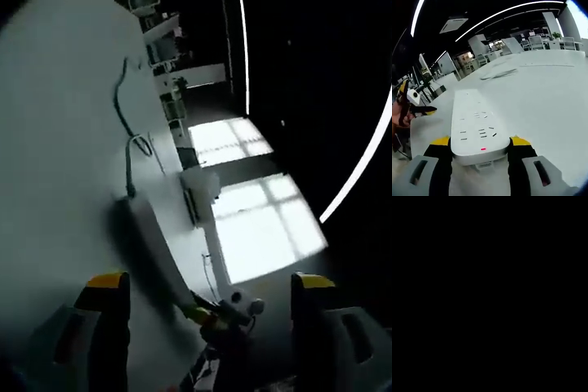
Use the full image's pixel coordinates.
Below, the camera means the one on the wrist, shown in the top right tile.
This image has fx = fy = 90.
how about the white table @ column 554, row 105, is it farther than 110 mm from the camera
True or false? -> true
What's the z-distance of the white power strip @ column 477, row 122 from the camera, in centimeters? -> 11.5 cm
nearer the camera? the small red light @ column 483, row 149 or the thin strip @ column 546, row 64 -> the small red light
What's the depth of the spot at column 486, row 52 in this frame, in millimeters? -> 6011 mm
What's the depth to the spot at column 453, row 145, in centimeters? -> 7.6 cm
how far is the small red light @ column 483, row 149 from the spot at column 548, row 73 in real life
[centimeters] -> 32.5 cm
